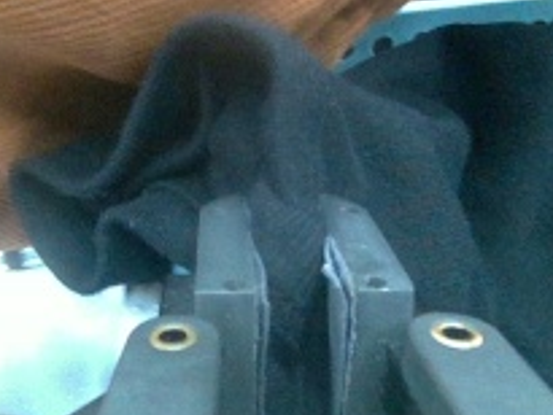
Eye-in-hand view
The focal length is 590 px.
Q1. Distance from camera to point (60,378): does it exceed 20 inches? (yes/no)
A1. no

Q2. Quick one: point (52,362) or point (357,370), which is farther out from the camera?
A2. point (52,362)

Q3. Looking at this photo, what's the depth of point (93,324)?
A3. 8.7 inches

